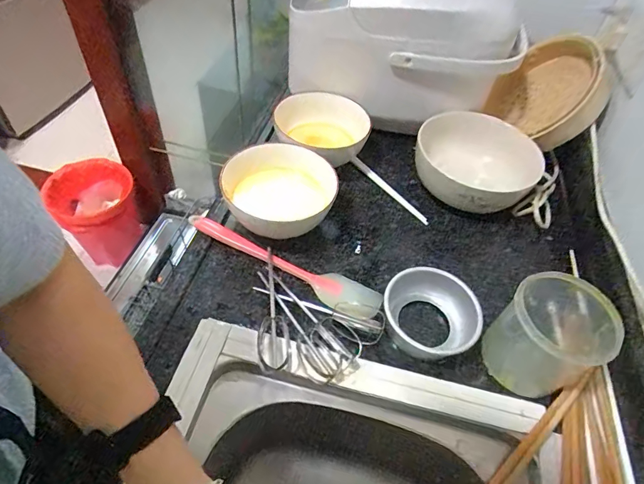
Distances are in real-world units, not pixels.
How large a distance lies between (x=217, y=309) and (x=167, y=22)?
43.24 inches

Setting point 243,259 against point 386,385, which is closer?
point 386,385

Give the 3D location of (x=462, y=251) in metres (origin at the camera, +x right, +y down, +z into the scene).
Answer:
(0.204, 0.013, 0.602)

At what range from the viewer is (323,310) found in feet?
1.622

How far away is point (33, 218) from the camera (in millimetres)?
278

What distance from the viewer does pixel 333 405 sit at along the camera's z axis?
1.489 feet

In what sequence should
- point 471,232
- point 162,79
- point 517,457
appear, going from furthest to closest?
point 162,79 > point 471,232 > point 517,457

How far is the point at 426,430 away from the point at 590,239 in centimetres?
35.3

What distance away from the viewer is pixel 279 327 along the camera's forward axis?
0.476 metres

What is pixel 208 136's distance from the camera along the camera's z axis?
1284mm

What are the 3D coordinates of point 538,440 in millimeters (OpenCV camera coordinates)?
(225, 206, 429)

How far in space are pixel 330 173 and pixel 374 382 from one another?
0.280 meters

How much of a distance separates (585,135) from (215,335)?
64.4 cm

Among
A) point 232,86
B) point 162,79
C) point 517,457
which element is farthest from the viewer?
point 162,79

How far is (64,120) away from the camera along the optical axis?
3.983ft

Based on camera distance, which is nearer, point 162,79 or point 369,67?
point 369,67

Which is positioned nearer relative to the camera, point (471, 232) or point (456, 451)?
point (456, 451)

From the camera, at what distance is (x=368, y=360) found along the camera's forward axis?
18.60 inches

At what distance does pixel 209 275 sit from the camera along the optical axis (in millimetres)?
522

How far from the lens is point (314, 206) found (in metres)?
0.623

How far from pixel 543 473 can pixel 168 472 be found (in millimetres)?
357

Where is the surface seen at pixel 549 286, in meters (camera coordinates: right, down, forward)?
(0.245, 0.048, 0.443)

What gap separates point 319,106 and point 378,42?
0.454 feet
